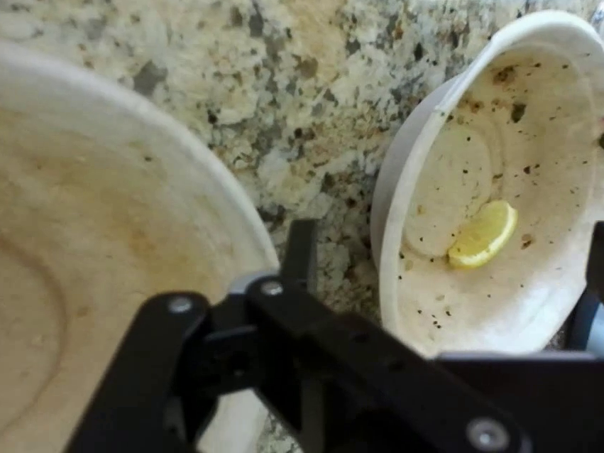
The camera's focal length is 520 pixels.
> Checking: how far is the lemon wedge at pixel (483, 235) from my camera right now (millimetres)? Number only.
322
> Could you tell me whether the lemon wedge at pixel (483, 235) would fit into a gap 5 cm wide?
yes
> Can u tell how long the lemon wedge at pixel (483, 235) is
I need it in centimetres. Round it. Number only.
5
